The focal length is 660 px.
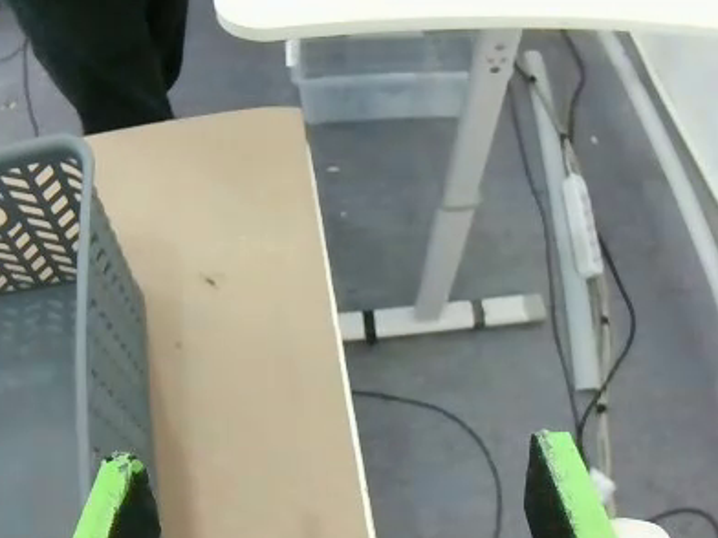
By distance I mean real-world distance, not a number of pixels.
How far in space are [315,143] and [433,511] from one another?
31.54 inches

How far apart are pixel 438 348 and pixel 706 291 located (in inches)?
23.32

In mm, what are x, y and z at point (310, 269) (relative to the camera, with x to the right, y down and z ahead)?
(-32, 0, 443)

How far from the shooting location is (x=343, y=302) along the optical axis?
3.949 ft

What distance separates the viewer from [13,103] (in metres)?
1.451

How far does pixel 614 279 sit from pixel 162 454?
3.566 ft

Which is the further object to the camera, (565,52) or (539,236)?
(565,52)

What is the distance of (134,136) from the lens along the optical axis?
0.501 metres

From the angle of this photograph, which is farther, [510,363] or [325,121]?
[325,121]

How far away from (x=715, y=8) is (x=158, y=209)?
1.831 ft

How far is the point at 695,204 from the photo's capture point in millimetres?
1291

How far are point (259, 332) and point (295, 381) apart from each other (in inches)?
1.60

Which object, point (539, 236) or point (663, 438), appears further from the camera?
point (539, 236)

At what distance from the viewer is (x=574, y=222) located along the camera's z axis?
126.2 cm

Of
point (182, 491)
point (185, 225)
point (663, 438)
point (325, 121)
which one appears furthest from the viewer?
point (325, 121)

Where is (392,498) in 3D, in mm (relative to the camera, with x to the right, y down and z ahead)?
(54, 364, 1013)

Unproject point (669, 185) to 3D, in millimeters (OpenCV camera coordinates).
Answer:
(706, -198, 1401)

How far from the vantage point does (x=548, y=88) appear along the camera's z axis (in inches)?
59.88

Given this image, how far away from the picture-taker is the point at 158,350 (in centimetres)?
40.4

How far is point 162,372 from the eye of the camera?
15.62 inches

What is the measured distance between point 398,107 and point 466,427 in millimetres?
717

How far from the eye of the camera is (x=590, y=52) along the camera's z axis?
1.645 meters

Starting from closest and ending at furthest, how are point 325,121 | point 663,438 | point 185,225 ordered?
point 185,225
point 663,438
point 325,121
